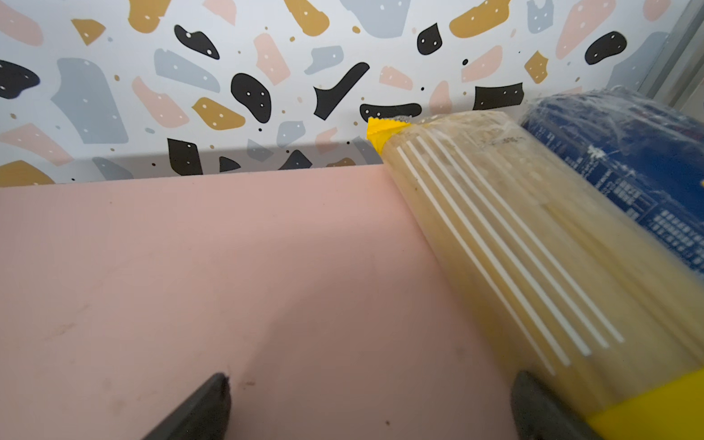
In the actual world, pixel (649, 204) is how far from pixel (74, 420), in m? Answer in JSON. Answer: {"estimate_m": 0.211}
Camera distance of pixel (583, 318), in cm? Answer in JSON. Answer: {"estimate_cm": 8.3}
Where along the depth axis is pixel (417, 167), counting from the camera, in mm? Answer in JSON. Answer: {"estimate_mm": 135}
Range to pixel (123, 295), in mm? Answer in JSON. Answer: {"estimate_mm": 131}
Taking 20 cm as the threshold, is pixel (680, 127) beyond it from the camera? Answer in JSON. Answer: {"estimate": false}
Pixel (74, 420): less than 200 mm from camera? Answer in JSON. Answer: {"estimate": true}
